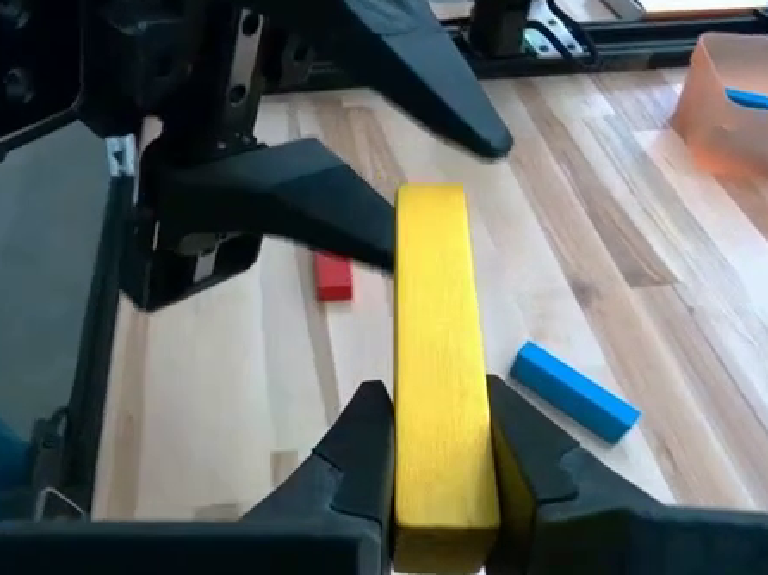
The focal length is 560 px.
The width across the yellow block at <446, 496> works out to 14 mm.
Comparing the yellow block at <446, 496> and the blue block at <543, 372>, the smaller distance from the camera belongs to the yellow block.
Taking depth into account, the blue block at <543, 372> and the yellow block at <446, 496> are 277 mm apart.
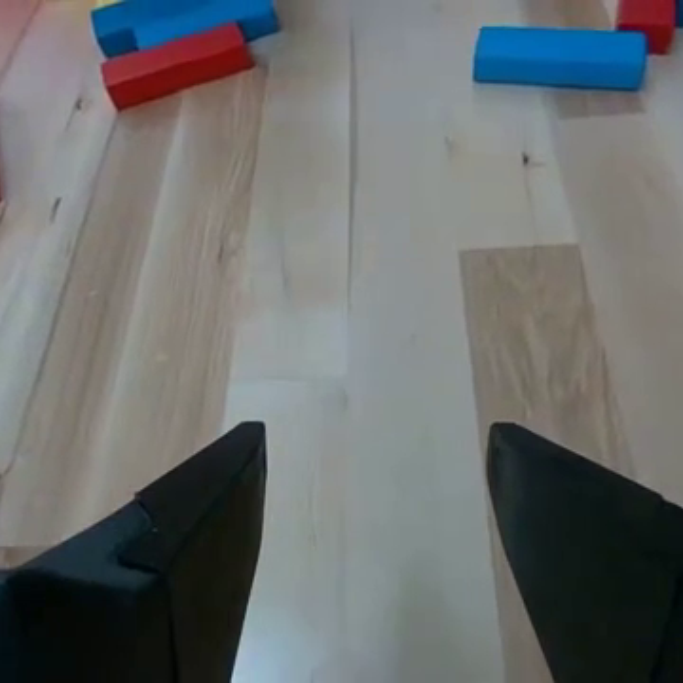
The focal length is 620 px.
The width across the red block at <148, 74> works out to 25 mm.
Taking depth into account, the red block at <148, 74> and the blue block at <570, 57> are 203 mm apart.
